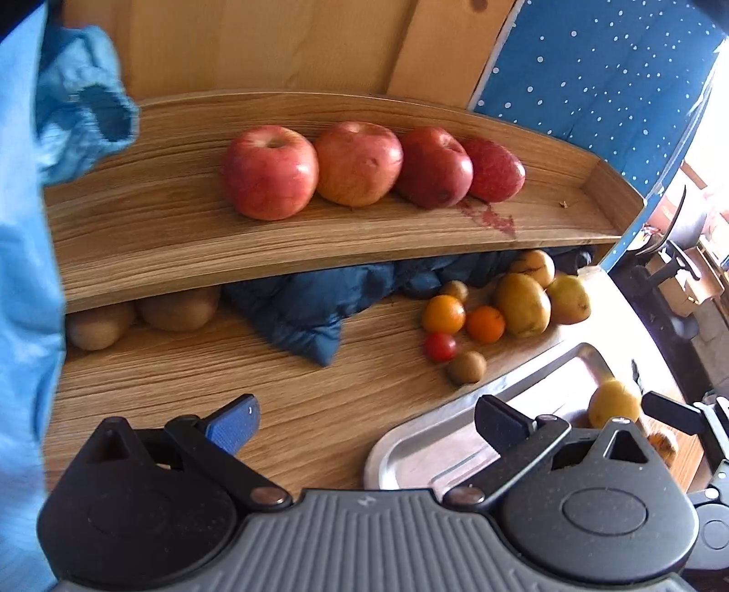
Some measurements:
**Let me know the depth of the wooden table at (182,378).**
8.0 inches

**Let me know the depth of the yellow fruit at (613,403).**
9.2 inches

**Let me know the depth of the dark blue cloth at (310,305).**
8.8 inches

**Let me know the depth of point (485,390).**
9.6 inches

